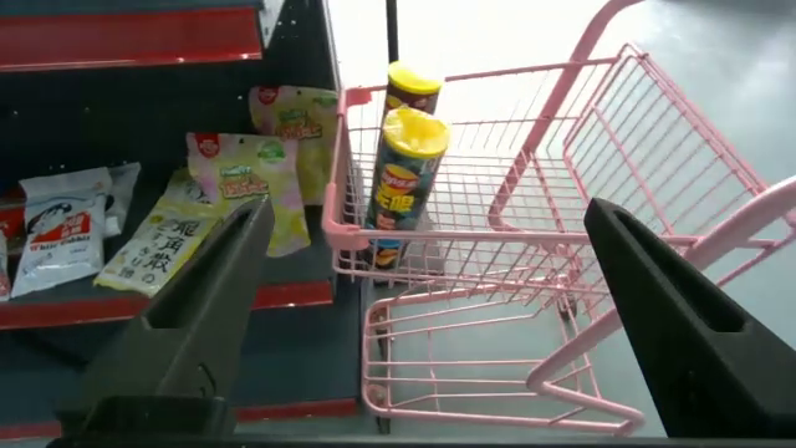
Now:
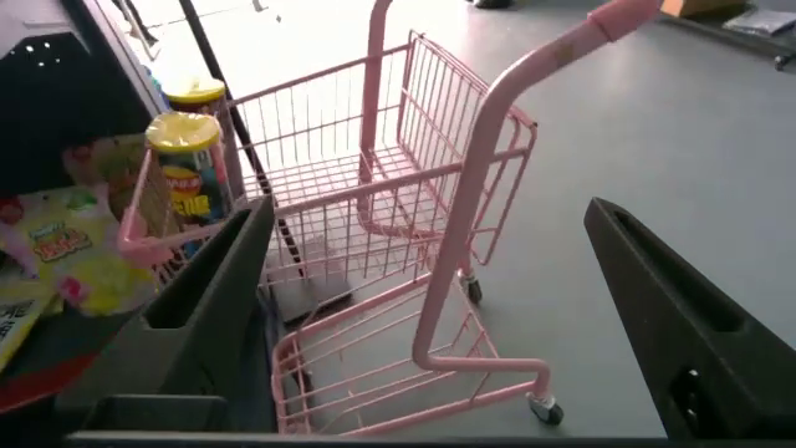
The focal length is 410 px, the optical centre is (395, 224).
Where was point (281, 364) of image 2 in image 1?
[371, 325]
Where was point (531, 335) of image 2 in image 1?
[617, 370]
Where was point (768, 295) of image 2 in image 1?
out of view
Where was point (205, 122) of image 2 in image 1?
[442, 131]
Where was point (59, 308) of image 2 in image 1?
[218, 235]
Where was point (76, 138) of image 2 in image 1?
[263, 80]
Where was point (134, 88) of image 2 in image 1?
[328, 50]
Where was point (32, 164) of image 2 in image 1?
[220, 96]
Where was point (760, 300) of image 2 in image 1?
out of view
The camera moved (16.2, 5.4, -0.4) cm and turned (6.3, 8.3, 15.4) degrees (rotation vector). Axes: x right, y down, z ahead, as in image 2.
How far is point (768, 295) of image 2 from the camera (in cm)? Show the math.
In image 1: out of view, so can't triangulate
Estimated depth ≈ 122.5 cm
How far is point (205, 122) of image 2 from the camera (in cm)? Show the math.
In image 1: (442, 131)
Lens distortion: small
With the camera's turn undone = (442, 131) rotated by (-6.3, -8.3, -15.4) degrees = (363, 176)
Parallax in x = 363 − 205 = 158 px
Pixels from centre = 363 − 395 = -32 px
Depth = (focal length × move right − pixels from centre × move ahead) / parallax = (410 × 16.2 − (-32) × (-0.4)) / 158 = (6642 − 12.8) / 158 = 6629.2 / 158 = 42.0 cm
